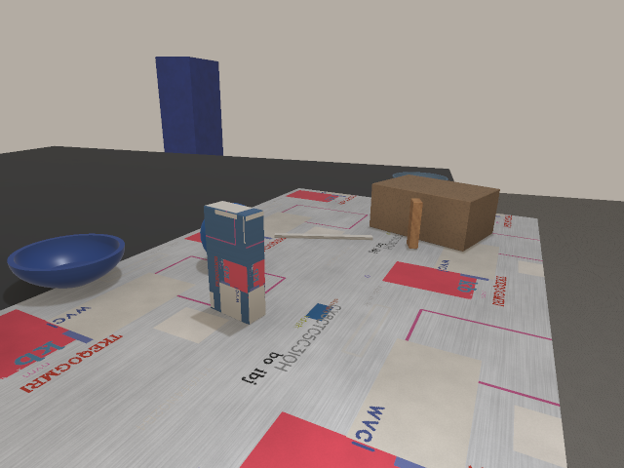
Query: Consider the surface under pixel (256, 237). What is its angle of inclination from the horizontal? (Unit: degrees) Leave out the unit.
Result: 90
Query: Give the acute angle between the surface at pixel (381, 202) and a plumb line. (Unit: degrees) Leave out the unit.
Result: 0
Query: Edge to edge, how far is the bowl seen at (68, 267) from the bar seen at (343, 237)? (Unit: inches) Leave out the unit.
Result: 6.9
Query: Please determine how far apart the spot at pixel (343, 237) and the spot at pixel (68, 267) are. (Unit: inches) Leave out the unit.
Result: 11.7
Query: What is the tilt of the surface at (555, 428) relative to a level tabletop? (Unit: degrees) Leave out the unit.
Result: 0
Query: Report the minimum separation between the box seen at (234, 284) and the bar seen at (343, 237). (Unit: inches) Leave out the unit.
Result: 6.5
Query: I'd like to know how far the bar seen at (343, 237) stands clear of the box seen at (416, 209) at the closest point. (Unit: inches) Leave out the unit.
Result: 1.6
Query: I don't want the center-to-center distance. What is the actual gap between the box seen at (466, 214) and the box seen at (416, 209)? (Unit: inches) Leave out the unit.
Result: 0.6
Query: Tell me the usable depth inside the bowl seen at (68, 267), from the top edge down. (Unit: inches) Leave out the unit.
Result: 0.9
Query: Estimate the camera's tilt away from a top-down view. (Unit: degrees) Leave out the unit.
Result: 71
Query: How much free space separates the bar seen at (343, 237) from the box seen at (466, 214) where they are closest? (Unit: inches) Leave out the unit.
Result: 1.4
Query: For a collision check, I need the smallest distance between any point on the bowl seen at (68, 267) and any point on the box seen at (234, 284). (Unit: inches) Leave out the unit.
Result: 4.1
